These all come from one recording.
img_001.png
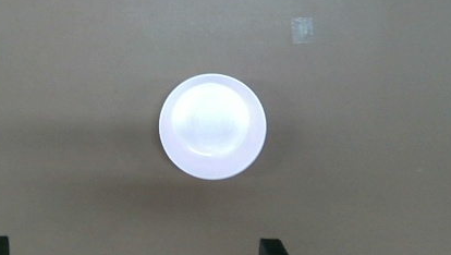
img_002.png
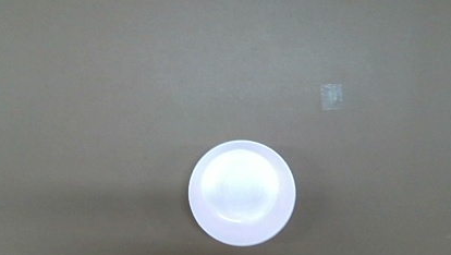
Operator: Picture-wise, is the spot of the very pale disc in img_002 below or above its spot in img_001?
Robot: below
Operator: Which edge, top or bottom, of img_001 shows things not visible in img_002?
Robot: bottom
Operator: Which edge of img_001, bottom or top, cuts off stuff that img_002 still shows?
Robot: top
